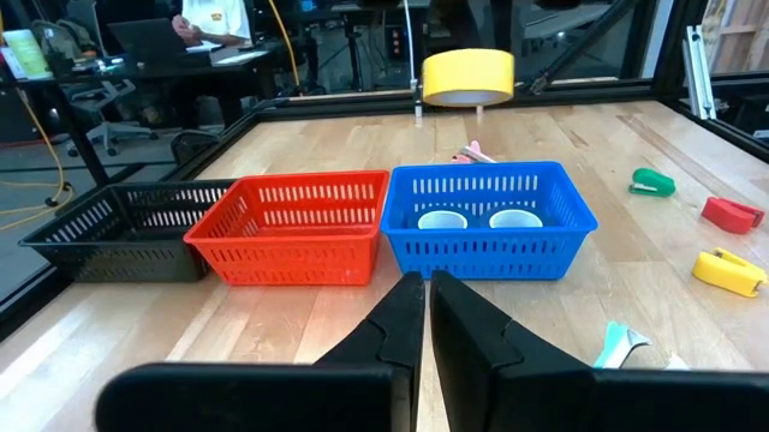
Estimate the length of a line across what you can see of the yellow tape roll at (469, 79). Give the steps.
True size: about 6.1 cm
Edge pixels: (423, 78), (513, 78)
Size in the image = 513 - 423 = 90 px
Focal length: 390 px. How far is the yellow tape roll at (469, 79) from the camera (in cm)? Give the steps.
Distance = focal length * true size / size in the image = 390 * 6.1 / 90 = 26.4 cm
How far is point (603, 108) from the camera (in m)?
0.651
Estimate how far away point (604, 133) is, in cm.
55.8
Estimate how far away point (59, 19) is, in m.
2.493
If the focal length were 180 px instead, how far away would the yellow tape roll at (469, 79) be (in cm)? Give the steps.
Distance = focal length * true size / size in the image = 180 * 6.1 / 90 = 12.2 cm
